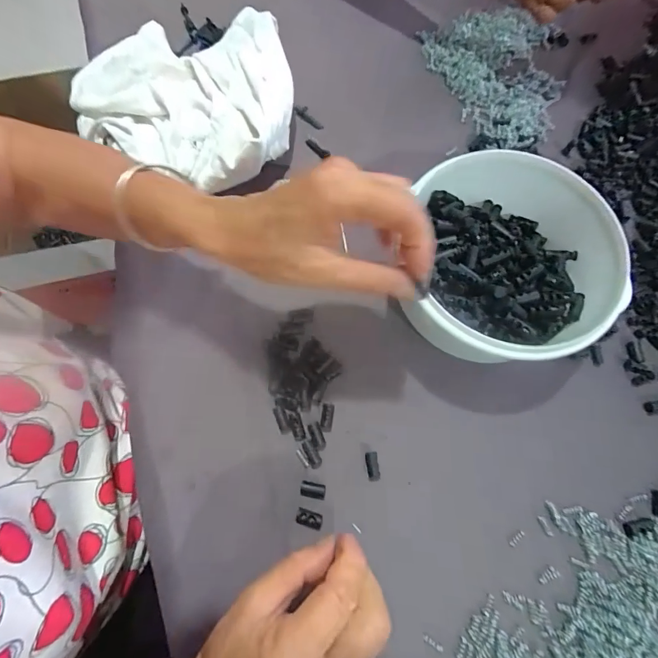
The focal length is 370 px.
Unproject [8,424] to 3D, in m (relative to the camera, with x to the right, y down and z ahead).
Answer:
(-0.185, 0.055, 0.214)

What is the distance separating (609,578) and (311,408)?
243mm

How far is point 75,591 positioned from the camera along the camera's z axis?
0.768ft

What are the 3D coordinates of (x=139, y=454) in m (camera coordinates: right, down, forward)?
(-0.150, 0.100, 0.294)

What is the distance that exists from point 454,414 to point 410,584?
0.126m

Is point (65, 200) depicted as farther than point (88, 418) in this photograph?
No

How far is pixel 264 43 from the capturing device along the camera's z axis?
0.366 m

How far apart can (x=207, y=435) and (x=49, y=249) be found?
46.2cm

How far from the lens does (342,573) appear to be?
0.204m

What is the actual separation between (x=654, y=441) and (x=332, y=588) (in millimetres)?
280

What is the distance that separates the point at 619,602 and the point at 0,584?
1.247 ft

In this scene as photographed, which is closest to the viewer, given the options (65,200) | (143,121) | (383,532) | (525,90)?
(65,200)

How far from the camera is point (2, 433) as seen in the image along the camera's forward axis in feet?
0.690

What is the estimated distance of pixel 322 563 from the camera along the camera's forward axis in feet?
0.708

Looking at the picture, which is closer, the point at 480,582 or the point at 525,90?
the point at 480,582

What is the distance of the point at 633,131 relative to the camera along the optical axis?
36.9 cm

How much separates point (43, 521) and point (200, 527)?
9.6cm

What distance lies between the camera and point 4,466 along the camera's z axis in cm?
21.1

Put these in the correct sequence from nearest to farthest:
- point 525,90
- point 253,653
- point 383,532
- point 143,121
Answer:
point 253,653 → point 383,532 → point 143,121 → point 525,90

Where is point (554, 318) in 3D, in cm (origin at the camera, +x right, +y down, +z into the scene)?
(17.3, -0.8, 28.4)

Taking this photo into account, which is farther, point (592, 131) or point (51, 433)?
point (592, 131)

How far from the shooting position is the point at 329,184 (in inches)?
6.98

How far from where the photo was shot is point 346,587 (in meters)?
0.199
